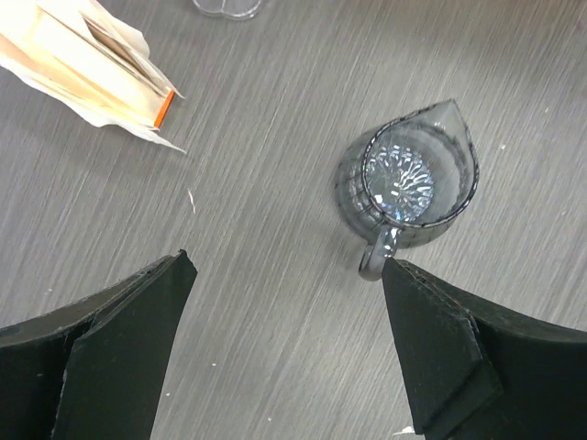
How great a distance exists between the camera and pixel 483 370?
7.5 cm

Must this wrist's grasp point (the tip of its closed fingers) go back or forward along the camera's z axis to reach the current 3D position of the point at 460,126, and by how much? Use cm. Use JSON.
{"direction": "forward", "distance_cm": 9.1}

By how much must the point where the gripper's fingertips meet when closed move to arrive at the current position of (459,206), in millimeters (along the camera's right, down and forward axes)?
(112, -28, 86)

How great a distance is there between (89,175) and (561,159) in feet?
1.472

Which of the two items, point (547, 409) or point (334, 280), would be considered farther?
point (334, 280)

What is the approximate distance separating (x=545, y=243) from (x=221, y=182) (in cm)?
30.0

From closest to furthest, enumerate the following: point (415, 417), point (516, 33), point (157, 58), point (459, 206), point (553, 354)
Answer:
point (553, 354) → point (415, 417) → point (459, 206) → point (516, 33) → point (157, 58)

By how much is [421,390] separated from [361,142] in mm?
234

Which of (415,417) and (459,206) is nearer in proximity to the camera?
(415,417)

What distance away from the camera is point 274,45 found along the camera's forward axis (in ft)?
1.140

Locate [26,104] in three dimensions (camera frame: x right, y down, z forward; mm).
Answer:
(-282, -123, 374)

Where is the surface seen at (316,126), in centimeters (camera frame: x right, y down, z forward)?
(2.1, -9.1, 34.0)

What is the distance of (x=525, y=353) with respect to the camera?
6.2cm

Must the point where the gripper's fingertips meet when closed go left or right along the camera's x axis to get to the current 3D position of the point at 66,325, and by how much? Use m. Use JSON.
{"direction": "left", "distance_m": 0.046}

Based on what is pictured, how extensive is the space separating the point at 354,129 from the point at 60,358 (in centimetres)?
30.8

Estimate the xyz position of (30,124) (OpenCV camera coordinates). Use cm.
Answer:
(-27.7, -10.3, 37.3)

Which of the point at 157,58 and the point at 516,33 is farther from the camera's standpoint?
the point at 157,58

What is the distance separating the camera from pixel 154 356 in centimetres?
11.6

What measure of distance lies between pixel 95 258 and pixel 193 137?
15.7cm

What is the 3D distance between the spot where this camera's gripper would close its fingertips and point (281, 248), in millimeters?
192

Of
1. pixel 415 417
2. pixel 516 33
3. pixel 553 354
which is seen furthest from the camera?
pixel 516 33

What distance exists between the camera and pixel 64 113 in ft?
1.211

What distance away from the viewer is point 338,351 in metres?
0.331

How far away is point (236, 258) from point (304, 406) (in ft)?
0.500

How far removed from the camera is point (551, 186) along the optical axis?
31.6cm

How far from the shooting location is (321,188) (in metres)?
0.338

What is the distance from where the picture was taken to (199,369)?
345 millimetres
